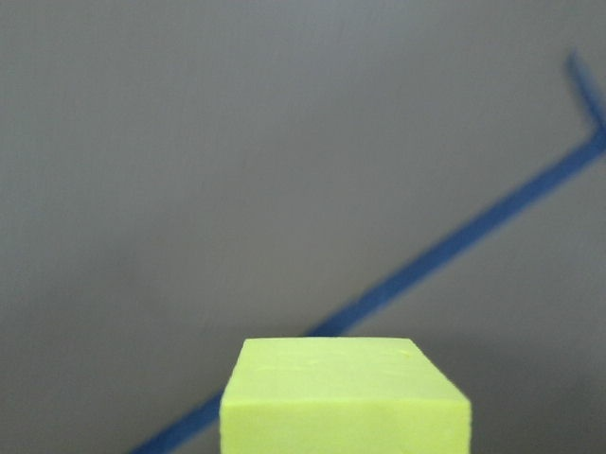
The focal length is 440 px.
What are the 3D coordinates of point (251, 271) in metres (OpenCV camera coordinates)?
(-0.022, 0.018, 0.189)

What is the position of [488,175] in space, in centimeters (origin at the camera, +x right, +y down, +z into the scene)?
(8.1, -2.4, 19.4)

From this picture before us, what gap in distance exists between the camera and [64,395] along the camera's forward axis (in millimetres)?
185

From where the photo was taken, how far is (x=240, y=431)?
0.111 metres

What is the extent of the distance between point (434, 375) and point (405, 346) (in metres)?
0.026

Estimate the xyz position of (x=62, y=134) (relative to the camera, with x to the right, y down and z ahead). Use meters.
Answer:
(-0.104, -0.041, 0.189)

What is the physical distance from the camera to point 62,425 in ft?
0.607

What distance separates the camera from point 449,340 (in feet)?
0.626

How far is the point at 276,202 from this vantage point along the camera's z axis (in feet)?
0.625

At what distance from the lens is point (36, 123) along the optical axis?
0.189 meters

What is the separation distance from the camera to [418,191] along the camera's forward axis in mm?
193

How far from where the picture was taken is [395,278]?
0.626 feet

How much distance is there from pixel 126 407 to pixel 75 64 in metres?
0.149

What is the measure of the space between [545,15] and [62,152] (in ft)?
0.727

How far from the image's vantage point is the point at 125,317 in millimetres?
187

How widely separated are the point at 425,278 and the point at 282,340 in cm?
7.2

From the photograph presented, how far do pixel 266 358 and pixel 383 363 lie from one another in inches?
1.45

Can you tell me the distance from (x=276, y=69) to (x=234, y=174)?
0.163 ft
